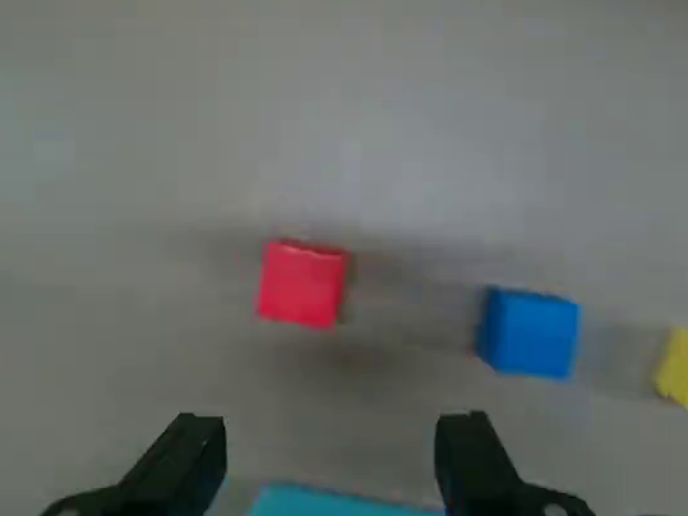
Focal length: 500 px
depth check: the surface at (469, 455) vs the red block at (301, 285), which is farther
red block at (301, 285)
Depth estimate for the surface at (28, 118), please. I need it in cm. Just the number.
36.6
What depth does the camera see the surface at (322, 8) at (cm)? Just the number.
34.3
